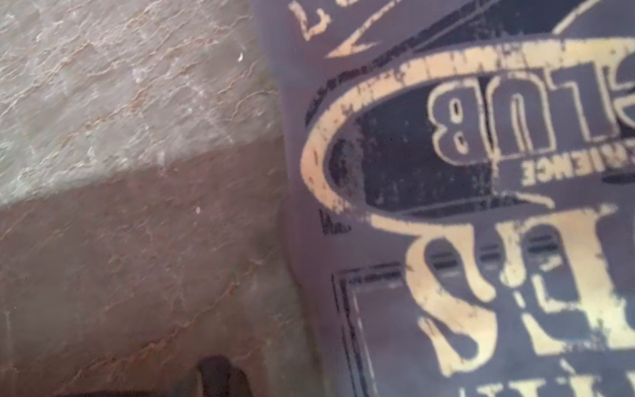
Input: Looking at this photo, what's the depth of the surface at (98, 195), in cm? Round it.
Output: About 18 cm
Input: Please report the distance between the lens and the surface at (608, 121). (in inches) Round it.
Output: About 6 in
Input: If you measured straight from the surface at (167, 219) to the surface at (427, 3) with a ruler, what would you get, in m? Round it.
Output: About 0.12 m
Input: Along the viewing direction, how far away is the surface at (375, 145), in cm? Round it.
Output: About 15 cm
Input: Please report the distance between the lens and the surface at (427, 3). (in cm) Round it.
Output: About 15 cm
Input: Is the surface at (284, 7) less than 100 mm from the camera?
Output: No
